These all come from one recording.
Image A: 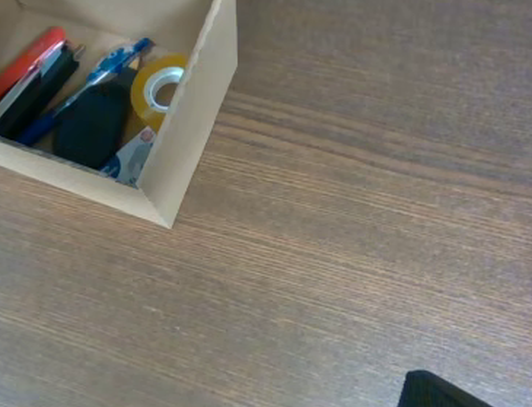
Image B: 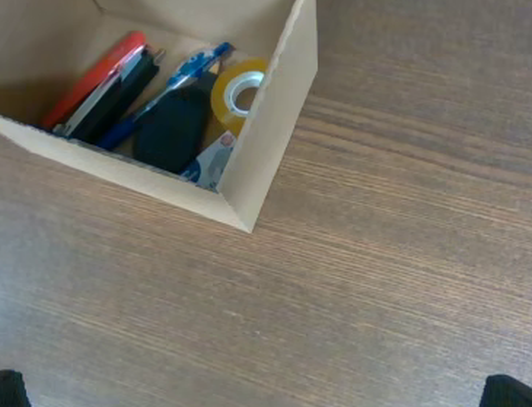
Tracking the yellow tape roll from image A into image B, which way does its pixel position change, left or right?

Right.

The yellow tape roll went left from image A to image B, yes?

No.

